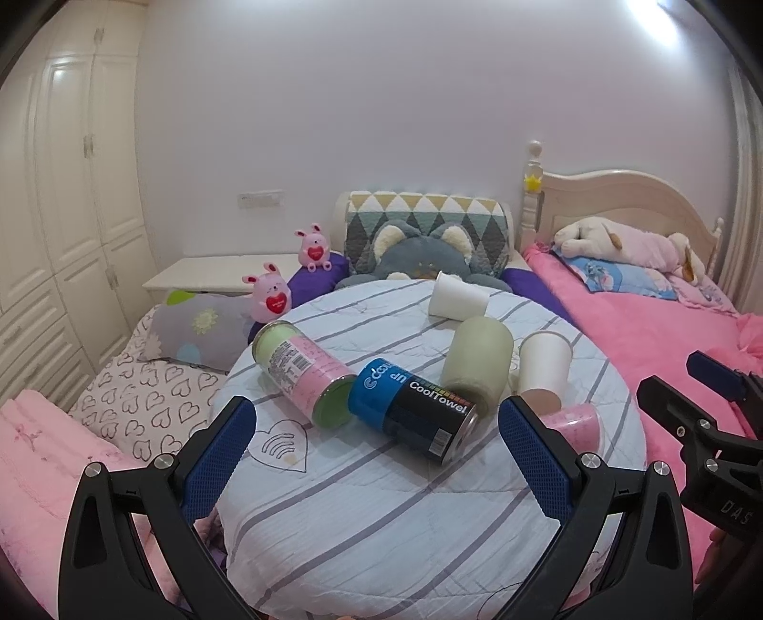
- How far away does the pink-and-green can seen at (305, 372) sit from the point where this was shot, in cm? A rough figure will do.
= 27
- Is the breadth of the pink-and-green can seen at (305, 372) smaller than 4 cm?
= Nope
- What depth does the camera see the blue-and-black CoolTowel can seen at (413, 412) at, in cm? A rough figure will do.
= 24
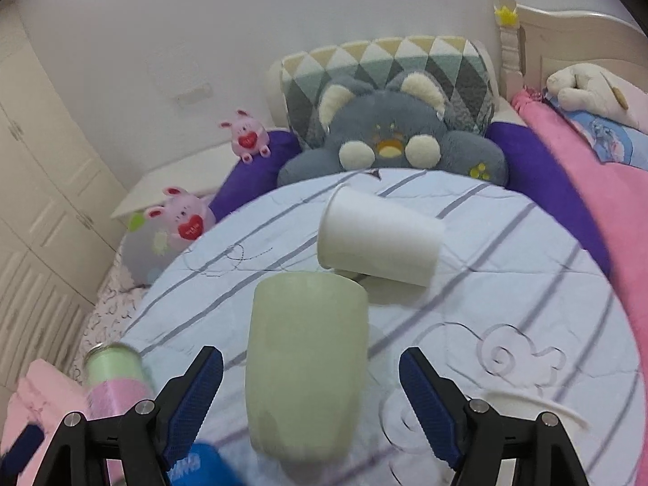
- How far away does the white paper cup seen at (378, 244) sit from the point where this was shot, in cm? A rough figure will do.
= 19
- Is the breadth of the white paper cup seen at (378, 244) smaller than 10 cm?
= Yep
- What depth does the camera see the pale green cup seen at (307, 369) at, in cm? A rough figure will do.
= 14
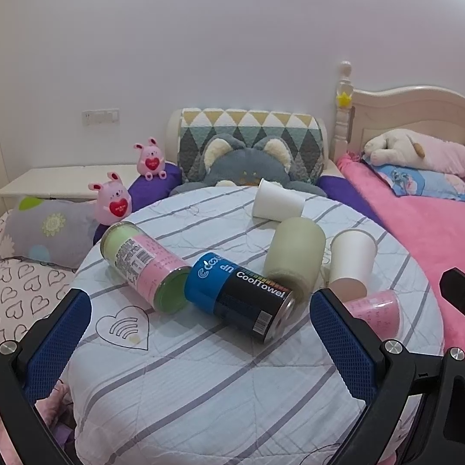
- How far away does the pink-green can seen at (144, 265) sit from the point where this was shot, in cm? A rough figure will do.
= 29
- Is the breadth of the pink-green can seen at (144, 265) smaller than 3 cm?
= Nope
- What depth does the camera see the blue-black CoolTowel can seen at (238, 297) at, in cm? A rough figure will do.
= 26
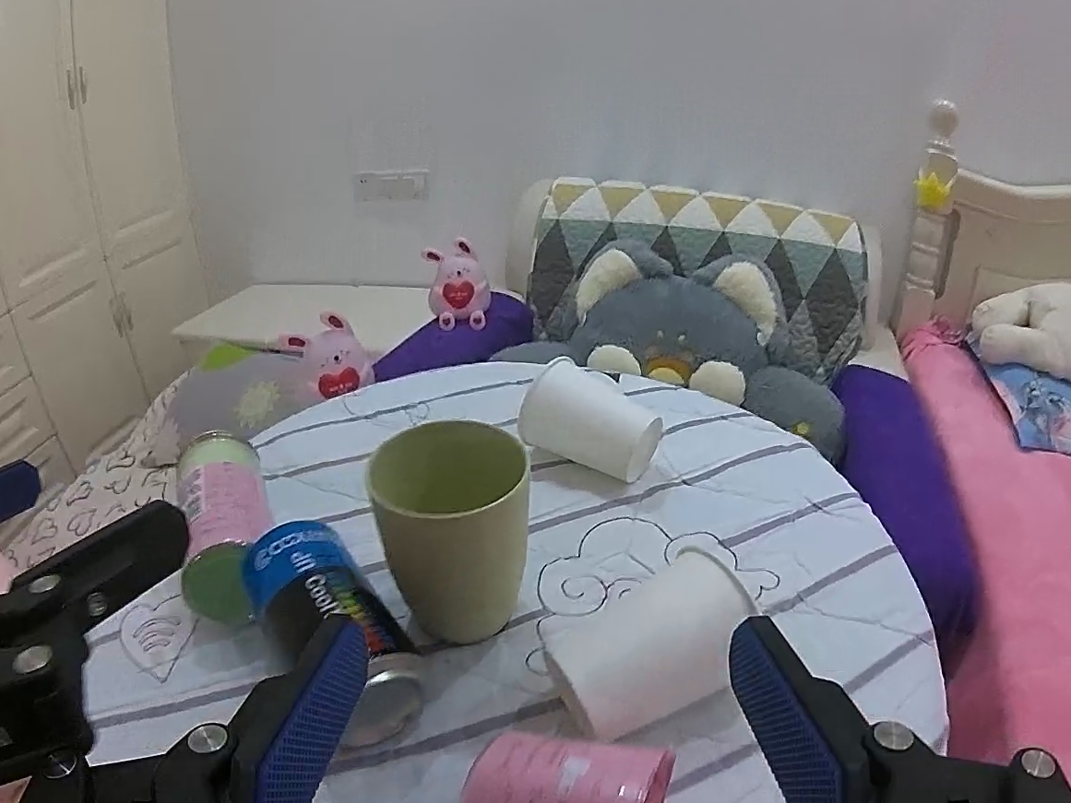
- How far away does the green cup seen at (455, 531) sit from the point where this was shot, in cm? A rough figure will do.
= 24
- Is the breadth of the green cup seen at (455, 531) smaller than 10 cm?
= Yep
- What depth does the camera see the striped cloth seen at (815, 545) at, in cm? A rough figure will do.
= 35
